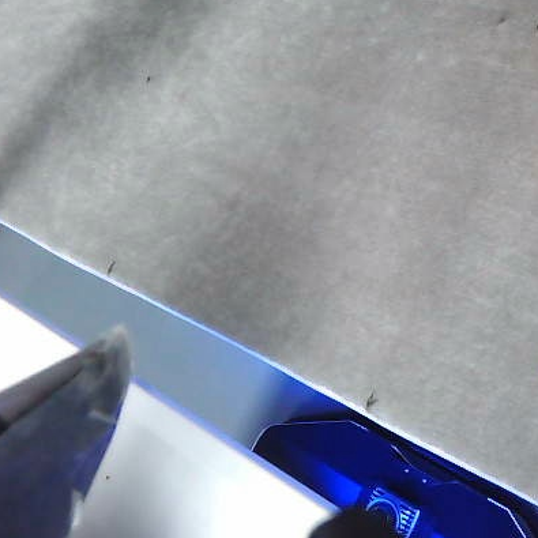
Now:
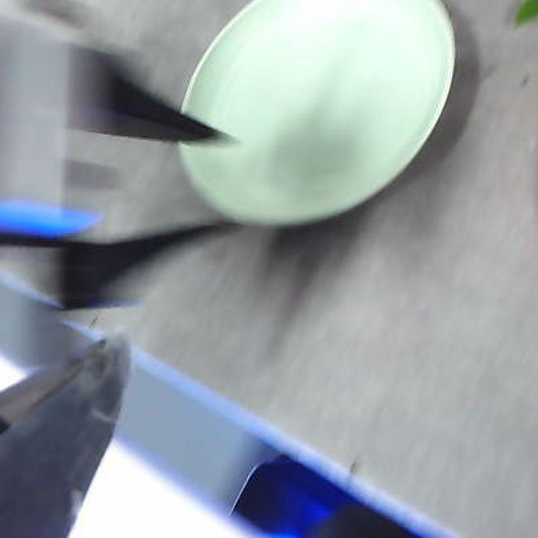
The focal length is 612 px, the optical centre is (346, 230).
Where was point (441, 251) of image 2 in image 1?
[456, 193]
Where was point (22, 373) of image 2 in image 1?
[35, 323]
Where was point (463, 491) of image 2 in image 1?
[479, 421]
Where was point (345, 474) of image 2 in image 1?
[361, 409]
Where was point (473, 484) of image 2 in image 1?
[489, 414]
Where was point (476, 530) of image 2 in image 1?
[492, 458]
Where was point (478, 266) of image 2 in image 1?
[493, 207]
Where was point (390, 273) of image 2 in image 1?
[404, 216]
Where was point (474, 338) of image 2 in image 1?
[489, 276]
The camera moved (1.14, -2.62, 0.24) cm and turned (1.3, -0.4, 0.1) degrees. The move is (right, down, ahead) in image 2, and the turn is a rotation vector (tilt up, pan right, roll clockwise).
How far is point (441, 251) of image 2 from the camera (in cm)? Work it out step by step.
Match in image 1: (456, 193)
Lens distortion: small
Without the rotation = (456, 193) rotated by (-1.3, 0.4, -0.1) degrees = (460, 207)
Parallax in y = 207 - 251 = -44 px
Pixels from centre = 207 - 230 = -23 px
Depth = (focal length * move down - pixels from centre * move ahead) / parallax = (612 * (-2.62) - (-23) * 0.24) / (-44) = (-1603.44 - (-5.52)) / (-44) = -1597.92 / (-44) = 36.3 cm
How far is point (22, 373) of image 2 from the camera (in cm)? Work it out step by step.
Match in image 1: (35, 323)
Lens distortion: small
Without the rotation = (35, 323) rotated by (-1.3, 0.4, -0.1) degrees = (39, 337)
Parallax in y = 337 - 373 = -36 px
Pixels from centre = 337 - 230 = 107 px
Depth = (focal length * move down - pixels from centre * move ahead) / parallax = (612 * (-2.62) - 107 * 0.24) / (-36) = (-1603.44 - 25.68) / (-36) = -1629.12 / (-36) = 45.3 cm
